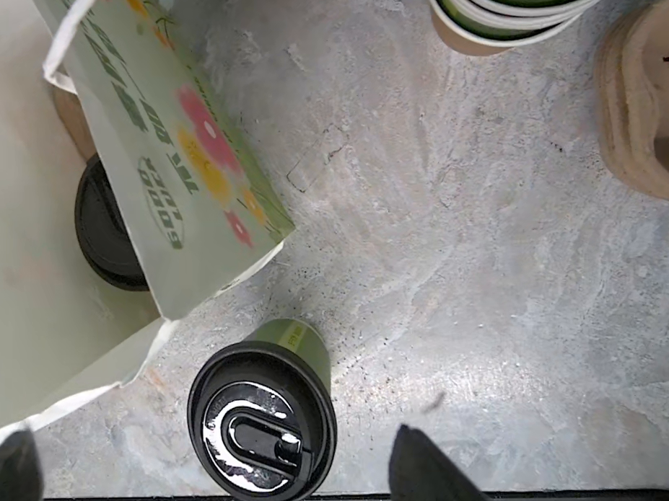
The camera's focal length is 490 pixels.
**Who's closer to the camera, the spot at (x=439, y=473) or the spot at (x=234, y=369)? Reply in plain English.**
the spot at (x=439, y=473)

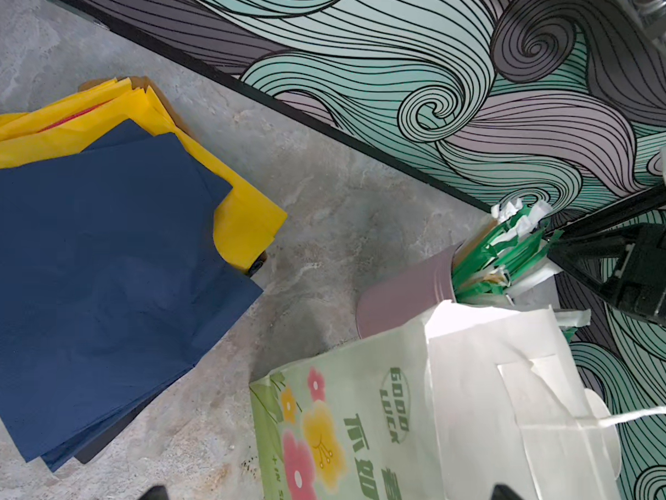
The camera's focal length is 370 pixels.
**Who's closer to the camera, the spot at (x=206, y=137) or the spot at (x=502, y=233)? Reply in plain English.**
the spot at (x=502, y=233)

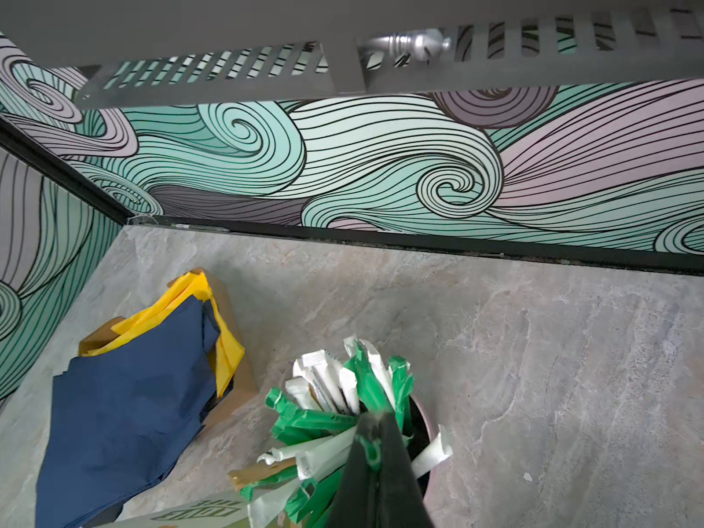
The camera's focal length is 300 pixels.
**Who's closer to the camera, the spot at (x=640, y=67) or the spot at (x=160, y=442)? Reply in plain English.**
the spot at (x=640, y=67)

